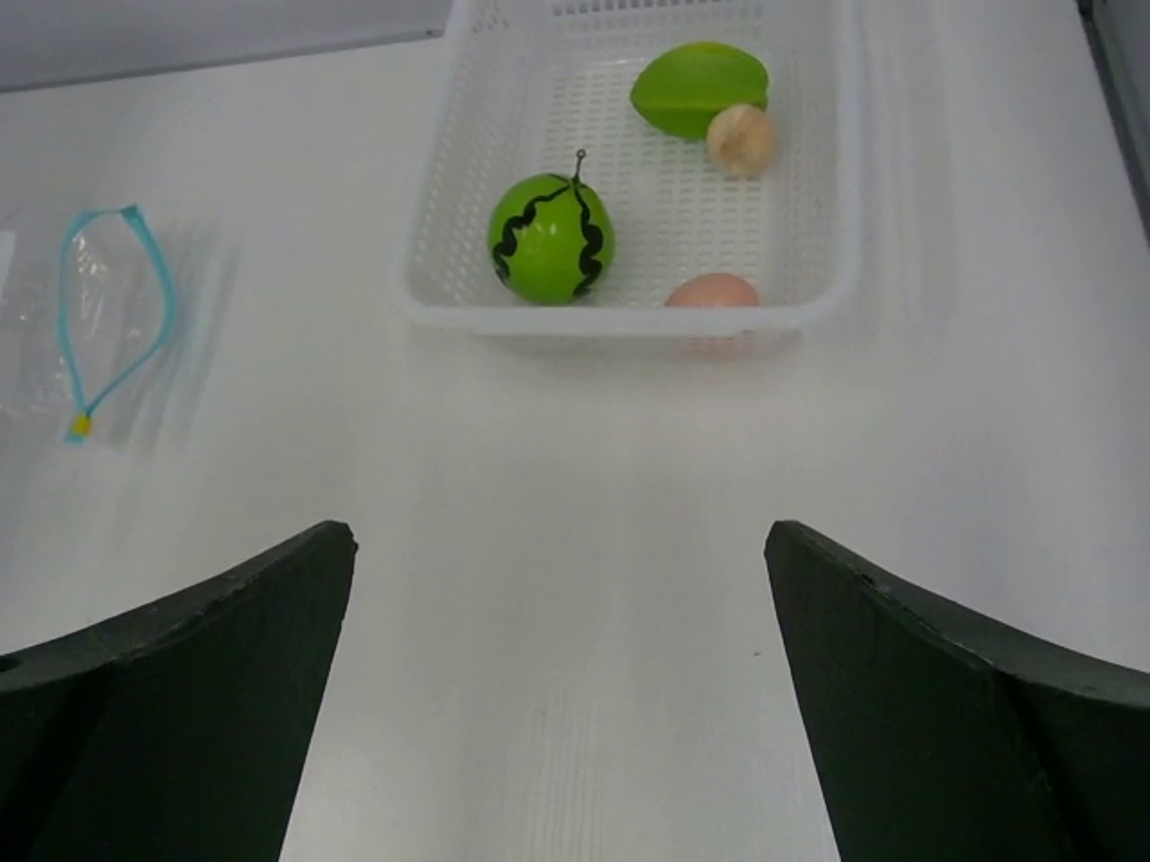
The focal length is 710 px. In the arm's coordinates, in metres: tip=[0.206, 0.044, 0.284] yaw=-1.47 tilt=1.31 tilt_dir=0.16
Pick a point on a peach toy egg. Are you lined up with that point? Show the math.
Peach toy egg: at (708, 291)
Going straight down, the gripper lands at: (654, 675)
Offset right in the image ~ 0.046 m
Offset up in the image ~ 0.212 m
Image right, in the arm's axes = (cos(yaw), sin(yaw)) = (cos(-1.47), sin(-1.47)) = (0.101, -0.995)
Image up, in the arm's axes = (-sin(yaw), cos(yaw)) = (0.995, 0.101)
Move = offset right * image right + offset up * image up = 0.046 * (0.101, -0.995) + 0.212 * (0.995, 0.101) = (0.216, -0.024) m
Target = tip + move = (0.206, 0.044) + (0.216, -0.024) = (0.422, 0.020) m
Distance to move = sqrt(0.216**2 + (-0.024)**2) = 0.217 m
Lined up (within 0.02 m)? 0.217 >= 0.02, so no
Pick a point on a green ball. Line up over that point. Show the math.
Green ball: at (548, 234)
Going straight down, the gripper lands at: (654, 675)
Offset right in the image ~ -0.047 m
Offset up in the image ~ 0.245 m
Image right, in the arm's axes = (cos(yaw), sin(yaw)) = (cos(-1.47), sin(-1.47)) = (0.101, -0.995)
Image up, in the arm's axes = (-sin(yaw), cos(yaw)) = (0.995, 0.101)
Move = offset right * image right + offset up * image up = -0.047 * (0.101, -0.995) + 0.245 * (0.995, 0.101) = (0.239, 0.072) m
Target = tip + move = (0.206, 0.044) + (0.239, 0.072) = (0.445, 0.116) m
Distance to move = sqrt(0.239**2 + 0.072**2) = 0.250 m
Lined up to begin with (within 0.02 m)? 0.250 >= 0.02, so no
